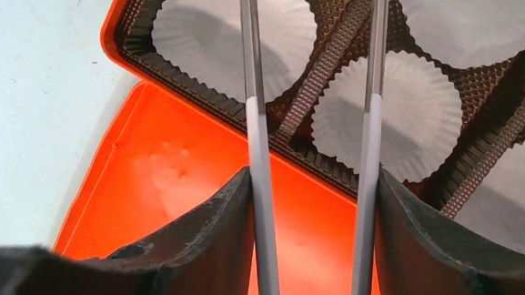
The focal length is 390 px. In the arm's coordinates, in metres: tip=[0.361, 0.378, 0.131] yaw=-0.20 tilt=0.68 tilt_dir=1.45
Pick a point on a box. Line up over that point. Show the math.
Box: at (126, 48)
Spot straight below the gripper: (325, 125)
Error right in the picture ≈ -0.106 m
Error up in the picture ≈ 0.047 m
Picture right, in the arm's axes = (cos(yaw), sin(yaw)) = (cos(-0.20), sin(-0.20)) = (0.980, -0.199)
Picture up, in the arm's axes = (-sin(yaw), cos(yaw)) = (0.199, 0.980)
Move = error right * picture right + error up * picture up = -0.106 * (0.980, -0.199) + 0.047 * (0.199, 0.980) = (-0.095, 0.067) m
Target = tip + move = (0.361, 0.378) + (-0.095, 0.067) = (0.266, 0.445) m
Distance to move = sqrt((-0.095)^2 + 0.067^2) = 0.116 m
Lined up to begin with (within 0.02 m)? 0.116 >= 0.02, so no
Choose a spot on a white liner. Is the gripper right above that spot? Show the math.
White liner: at (234, 15)
Spot straight below the gripper: (325, 125)
Error right in the picture ≈ -0.057 m
Error up in the picture ≈ 0.066 m
Picture right, in the arm's axes = (cos(yaw), sin(yaw)) = (cos(-0.20), sin(-0.20)) = (0.980, -0.199)
Picture up, in the arm's axes = (-sin(yaw), cos(yaw)) = (0.199, 0.980)
Move = error right * picture right + error up * picture up = -0.057 * (0.980, -0.199) + 0.066 * (0.199, 0.980) = (-0.043, 0.076) m
Target = tip + move = (0.361, 0.378) + (-0.043, 0.076) = (0.318, 0.454) m
Distance to move = sqrt((-0.043)^2 + 0.076^2) = 0.087 m
Lined up (within 0.02 m)? 0.087 >= 0.02, so no
